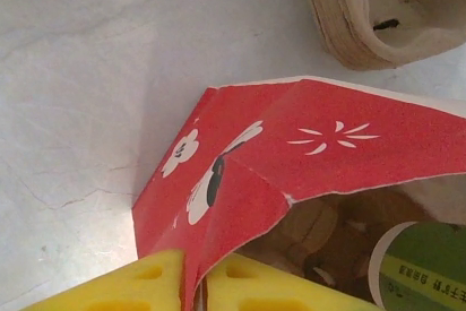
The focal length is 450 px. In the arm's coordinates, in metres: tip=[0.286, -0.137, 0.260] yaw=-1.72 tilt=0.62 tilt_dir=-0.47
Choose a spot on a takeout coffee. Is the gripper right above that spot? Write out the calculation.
Takeout coffee: at (439, 285)
Where the gripper would land: (120, 193)
Error right in the image ~ 0.138 m
Error up in the image ~ -0.037 m
Image right, in the arm's axes = (cos(yaw), sin(yaw)) = (cos(-1.72), sin(-1.72)) = (-0.149, -0.989)
Image up, in the arm's axes = (-sin(yaw), cos(yaw)) = (0.989, -0.149)
Move = error right * image right + error up * image up = 0.138 * (-0.149, -0.989) + (-0.037) * (0.989, -0.149) = (-0.057, -0.131) m
Target = tip + move = (0.286, -0.137) + (-0.057, -0.131) = (0.229, -0.268) m
Length of the move = sqrt((-0.057)**2 + (-0.131)**2) = 0.143 m
Lined up (within 0.02 m)? 0.143 >= 0.02, so no
